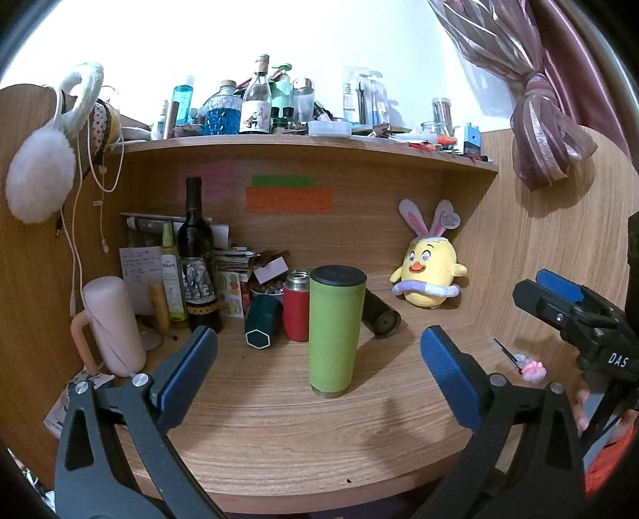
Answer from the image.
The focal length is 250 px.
Tapping the yellow plush chick on its left edge sends it which way, away from the centre or toward the centre of the image?
[a] away from the centre
[b] toward the centre
[a]
If you traced a finger across the picture starting from its left side, would it hit the yellow plush chick after the red flask?
[a] yes
[b] no
[a]
Suppose the robot is aiming for the pink jug but is positioned above the red flask by mistake. To fix this, should it move right or left?
[a] right
[b] left
[b]
On a centred gripper, which side is a bumper pad against the pink jug least needed, left or right?
[a] left
[b] right
[b]
Viewing this photo the right way up, on which side of the wine bottle at pixel 196,259 does the black tumbler appear: right or left?
[a] right
[b] left
[a]
